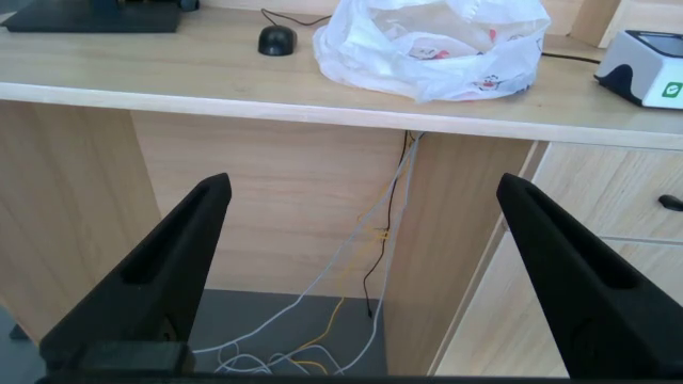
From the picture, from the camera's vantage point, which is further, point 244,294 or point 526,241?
point 244,294

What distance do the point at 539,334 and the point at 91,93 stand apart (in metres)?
0.73

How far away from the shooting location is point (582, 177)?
0.41m

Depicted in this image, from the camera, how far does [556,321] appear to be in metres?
0.10

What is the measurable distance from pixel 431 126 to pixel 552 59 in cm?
35.7

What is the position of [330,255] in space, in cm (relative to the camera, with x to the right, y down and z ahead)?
(-3.1, 19.1, 116.5)

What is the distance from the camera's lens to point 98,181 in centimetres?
79.4

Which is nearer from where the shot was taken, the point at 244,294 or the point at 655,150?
the point at 655,150

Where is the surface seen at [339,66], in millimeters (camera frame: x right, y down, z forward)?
(0, -150, 397)

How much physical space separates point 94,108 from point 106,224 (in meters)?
0.27

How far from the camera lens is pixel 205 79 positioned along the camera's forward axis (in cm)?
41.1

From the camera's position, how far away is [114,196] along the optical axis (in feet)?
2.79

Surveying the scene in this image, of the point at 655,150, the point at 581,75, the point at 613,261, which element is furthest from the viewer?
the point at 581,75

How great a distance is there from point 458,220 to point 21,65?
646 mm

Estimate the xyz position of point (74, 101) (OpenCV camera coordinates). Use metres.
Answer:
(-0.289, -0.105, 0.375)

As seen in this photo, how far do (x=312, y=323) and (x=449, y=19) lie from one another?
1007 mm

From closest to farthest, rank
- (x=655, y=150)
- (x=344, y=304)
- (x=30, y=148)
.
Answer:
1. (x=655, y=150)
2. (x=30, y=148)
3. (x=344, y=304)

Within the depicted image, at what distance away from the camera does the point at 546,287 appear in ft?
0.34

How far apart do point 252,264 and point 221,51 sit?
0.85 metres

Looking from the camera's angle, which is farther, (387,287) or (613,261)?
(387,287)

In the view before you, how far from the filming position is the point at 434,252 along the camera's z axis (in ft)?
2.36

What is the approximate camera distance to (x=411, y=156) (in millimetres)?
882

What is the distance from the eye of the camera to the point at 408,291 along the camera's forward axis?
910mm
